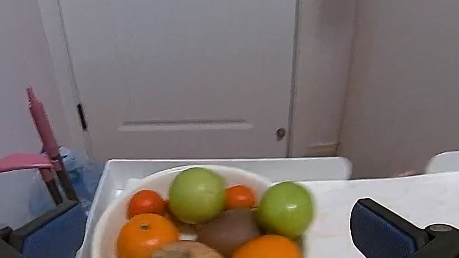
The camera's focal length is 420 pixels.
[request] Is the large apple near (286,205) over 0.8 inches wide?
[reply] yes
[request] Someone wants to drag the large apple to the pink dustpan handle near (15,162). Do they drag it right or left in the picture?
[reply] left
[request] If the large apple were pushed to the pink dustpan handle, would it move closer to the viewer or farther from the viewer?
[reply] farther
